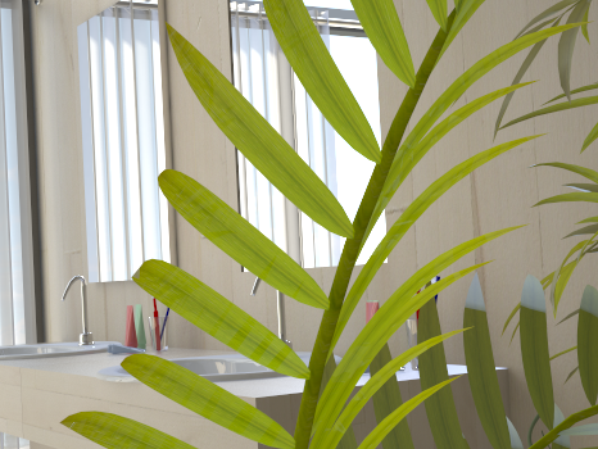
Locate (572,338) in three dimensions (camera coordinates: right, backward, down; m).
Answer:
(0.47, -1.94, 0.19)

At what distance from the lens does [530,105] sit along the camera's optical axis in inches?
79.3

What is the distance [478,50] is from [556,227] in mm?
389

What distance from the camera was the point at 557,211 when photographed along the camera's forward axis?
1963 millimetres

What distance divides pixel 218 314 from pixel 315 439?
0.34 feet

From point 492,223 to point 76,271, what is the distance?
2205 mm

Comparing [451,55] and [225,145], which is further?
[225,145]

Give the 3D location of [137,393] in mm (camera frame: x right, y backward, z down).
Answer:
(-312, -2206, 327)

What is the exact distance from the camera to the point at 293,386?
1.95m

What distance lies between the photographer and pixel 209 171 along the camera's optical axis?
3.10m

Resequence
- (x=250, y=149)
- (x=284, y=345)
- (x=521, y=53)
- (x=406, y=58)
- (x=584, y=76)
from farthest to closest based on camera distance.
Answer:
(x=521, y=53), (x=584, y=76), (x=284, y=345), (x=406, y=58), (x=250, y=149)

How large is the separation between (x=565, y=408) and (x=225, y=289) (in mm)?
1271

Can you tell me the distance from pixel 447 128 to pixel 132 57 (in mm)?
3065

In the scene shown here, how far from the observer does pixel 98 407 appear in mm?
2388

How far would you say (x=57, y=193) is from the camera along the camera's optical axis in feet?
13.6

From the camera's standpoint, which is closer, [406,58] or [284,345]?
[406,58]

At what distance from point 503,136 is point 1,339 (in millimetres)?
2586

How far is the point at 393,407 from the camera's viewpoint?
2.03ft

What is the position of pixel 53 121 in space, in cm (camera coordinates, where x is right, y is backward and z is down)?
(-89, -416, -38)

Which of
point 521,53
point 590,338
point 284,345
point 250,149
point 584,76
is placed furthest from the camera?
point 521,53

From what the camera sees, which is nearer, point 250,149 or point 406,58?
point 250,149

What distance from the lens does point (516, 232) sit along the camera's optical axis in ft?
6.74

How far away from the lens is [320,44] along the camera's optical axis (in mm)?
356
